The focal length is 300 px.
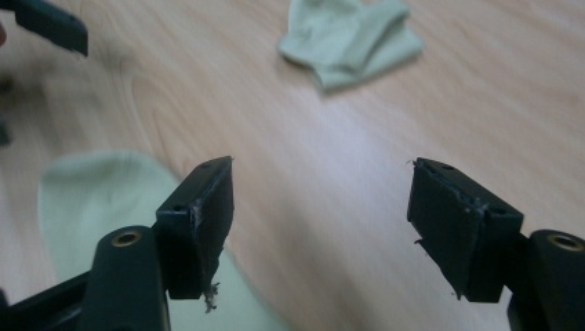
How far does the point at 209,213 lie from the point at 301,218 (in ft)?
0.304

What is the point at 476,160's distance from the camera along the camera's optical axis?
0.175 meters

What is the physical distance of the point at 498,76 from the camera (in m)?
0.204

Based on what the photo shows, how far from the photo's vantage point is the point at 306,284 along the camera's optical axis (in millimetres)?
149

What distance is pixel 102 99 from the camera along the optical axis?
215 millimetres

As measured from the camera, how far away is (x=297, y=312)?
0.470 ft

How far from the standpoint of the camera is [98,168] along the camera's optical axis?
0.170 meters

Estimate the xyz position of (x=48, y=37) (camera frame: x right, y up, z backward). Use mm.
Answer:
(-155, 81, -190)

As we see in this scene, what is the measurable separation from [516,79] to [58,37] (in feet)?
0.991

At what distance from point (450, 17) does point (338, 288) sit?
224 mm

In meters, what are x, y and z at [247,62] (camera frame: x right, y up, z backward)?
(-0.033, 0.077, -0.224)

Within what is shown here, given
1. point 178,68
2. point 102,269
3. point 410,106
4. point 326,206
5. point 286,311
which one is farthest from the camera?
point 178,68

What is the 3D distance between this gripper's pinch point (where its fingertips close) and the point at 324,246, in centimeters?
5.8

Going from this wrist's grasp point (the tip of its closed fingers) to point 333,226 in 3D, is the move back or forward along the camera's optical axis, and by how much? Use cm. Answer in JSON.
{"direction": "forward", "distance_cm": 5.0}

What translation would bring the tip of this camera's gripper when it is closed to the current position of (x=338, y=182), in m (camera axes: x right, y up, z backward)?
(0.018, -0.004, -0.062)

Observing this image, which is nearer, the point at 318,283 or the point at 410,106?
the point at 318,283

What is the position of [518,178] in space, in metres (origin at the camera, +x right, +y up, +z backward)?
(0.128, -0.008, -0.169)

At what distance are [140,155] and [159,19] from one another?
13.6 cm

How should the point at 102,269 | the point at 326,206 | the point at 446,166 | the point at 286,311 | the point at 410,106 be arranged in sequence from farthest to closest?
the point at 410,106 > the point at 326,206 > the point at 286,311 > the point at 446,166 > the point at 102,269

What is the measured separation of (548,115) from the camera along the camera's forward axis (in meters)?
0.188

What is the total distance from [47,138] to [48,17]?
0.077m

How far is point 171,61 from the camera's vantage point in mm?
230

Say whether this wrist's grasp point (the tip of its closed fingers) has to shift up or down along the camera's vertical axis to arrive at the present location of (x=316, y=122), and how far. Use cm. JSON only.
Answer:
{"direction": "up", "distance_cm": 3.4}

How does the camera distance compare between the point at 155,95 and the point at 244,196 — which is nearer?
the point at 244,196

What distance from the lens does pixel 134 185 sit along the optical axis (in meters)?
0.180

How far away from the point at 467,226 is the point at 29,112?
0.903 ft
